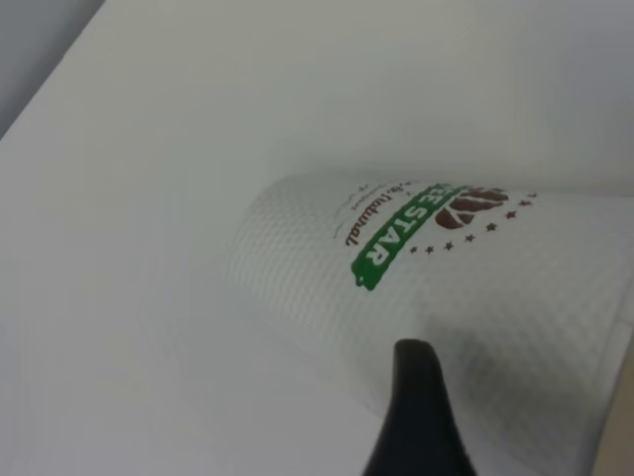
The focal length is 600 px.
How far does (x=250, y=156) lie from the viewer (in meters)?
0.269

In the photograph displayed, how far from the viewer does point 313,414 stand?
25.7 cm

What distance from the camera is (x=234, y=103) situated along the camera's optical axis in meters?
0.274

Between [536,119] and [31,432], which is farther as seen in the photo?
[31,432]

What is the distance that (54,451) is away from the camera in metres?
0.351

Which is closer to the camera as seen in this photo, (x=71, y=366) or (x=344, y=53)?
(x=344, y=53)

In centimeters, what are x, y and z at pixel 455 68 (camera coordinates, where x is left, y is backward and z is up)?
(-4.7, -21.6, 6.3)

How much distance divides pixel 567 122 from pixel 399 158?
60 mm

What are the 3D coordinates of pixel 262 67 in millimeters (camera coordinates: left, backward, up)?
(27, -265, 77)

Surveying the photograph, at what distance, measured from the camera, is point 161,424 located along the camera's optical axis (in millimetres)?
306

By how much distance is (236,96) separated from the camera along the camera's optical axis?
0.274 metres

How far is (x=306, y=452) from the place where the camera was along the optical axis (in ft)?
0.852

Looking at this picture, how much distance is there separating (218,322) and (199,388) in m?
0.035

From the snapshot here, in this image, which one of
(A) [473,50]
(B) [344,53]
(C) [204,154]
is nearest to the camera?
(A) [473,50]

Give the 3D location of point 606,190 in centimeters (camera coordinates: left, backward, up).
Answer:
(-9.0, -19.4, 1.7)

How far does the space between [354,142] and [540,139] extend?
2.80 inches

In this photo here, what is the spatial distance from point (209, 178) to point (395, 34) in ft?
0.351

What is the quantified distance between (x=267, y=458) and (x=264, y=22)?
0.192 metres

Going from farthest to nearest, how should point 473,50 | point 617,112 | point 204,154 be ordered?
point 204,154 > point 473,50 > point 617,112

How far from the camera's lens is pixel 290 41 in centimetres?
25.6

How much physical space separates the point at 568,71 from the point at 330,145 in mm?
92

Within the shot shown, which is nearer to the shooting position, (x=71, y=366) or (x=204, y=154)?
(x=204, y=154)

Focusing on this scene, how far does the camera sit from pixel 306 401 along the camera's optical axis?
0.259m
